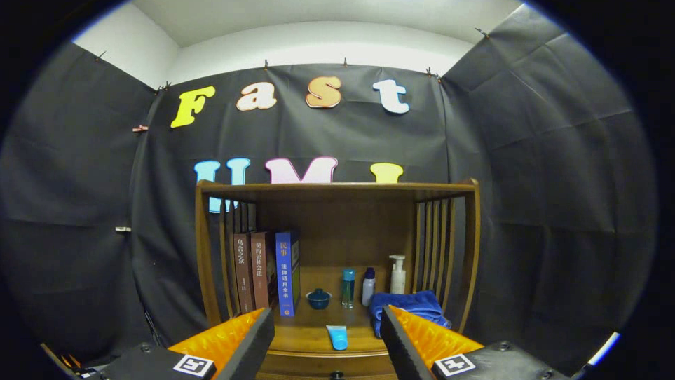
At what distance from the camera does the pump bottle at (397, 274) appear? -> around 23.6 inches
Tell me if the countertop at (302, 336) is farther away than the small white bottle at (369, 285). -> no
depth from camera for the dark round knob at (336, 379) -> around 11.6 inches
